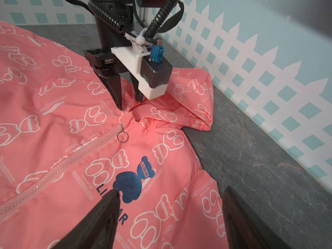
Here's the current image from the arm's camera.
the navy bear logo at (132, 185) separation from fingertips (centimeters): 15
